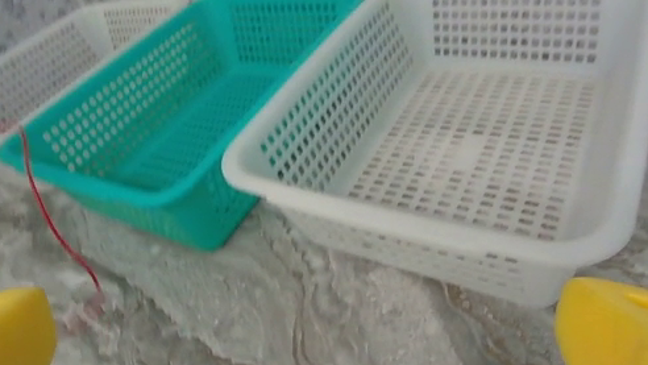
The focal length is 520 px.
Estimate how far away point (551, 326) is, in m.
0.322
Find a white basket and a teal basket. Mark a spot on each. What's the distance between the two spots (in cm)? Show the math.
White basket: pixel (457, 140), depth: about 47.8 cm
Teal basket: pixel (135, 140), depth: about 61.1 cm
Gap across the image: about 34.2 cm
Depth gap = 61.1 - 47.8 = 13.3 cm
Total distance = sqrt(gap across the image^2 + depth gap^2) = sqrt(34.2^2 + 13.3^2) = 36.7 cm
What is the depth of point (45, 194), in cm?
60.6
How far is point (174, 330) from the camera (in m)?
0.399
